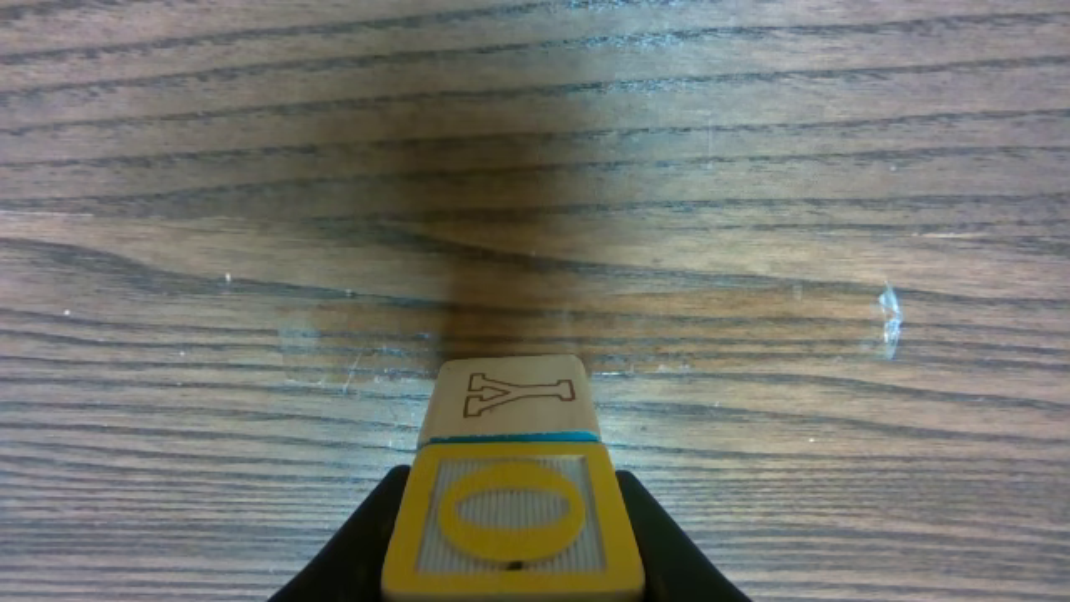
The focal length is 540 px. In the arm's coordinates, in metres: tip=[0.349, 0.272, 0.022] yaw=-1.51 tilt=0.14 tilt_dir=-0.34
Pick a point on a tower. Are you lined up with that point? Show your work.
Tower: pixel (517, 397)
Where the gripper would land: (523, 419)
Error right in the picture ≈ -0.001 m
Error up in the picture ≈ 0.014 m
Picture right, in the arm's axes = (cos(yaw), sin(yaw)) = (cos(-1.51), sin(-1.51)) = (0.061, -0.998)
Picture up, in the arm's axes = (-sin(yaw), cos(yaw)) = (0.998, 0.061)
Move = error right × picture right + error up × picture up = -0.001 × (0.061, -0.998) + 0.014 × (0.998, 0.061) = (0.014, 0.002) m
New position = tip + move = (0.349, 0.272) + (0.014, 0.002) = (0.363, 0.274) m
Length of the move = √(0.014² + 0.002²) = 0.014 m
Lined up (within 0.02 m)? 0.014 < 0.02, so yes
